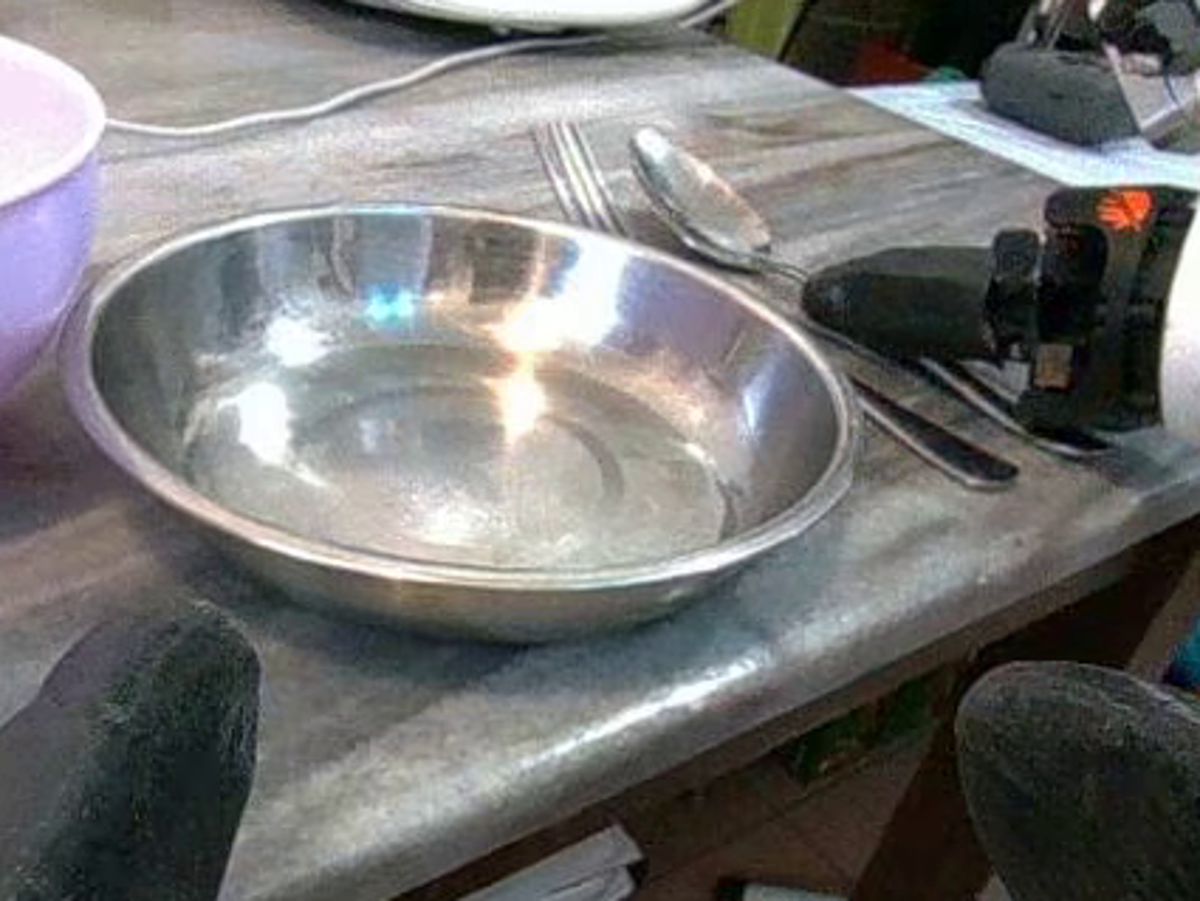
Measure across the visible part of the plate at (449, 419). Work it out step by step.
Real size: about 14.8 cm
Opposite edges: (66, 355), (849, 486)
Size in pixels = sqrt((849 - 66)^2 + (486 - 355)^2) = 794 px
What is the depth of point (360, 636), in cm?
20.9
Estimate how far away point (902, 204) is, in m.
0.44
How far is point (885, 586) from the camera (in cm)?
24.3
